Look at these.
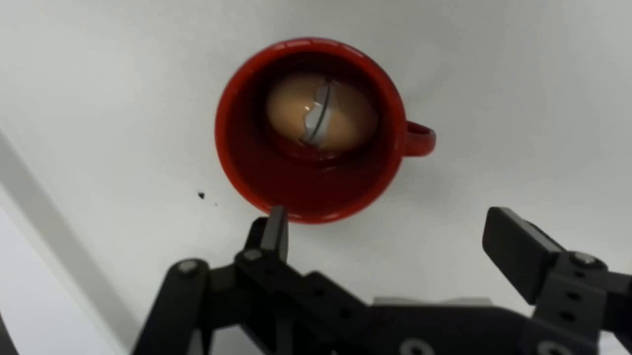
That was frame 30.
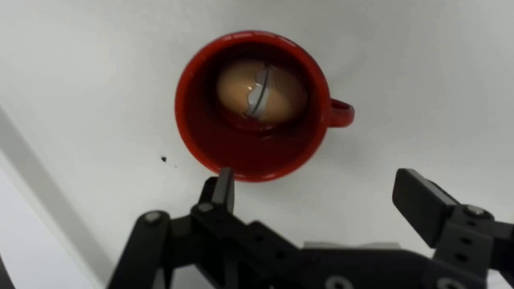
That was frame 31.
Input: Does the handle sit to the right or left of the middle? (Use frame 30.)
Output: right
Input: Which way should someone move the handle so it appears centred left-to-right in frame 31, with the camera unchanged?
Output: left
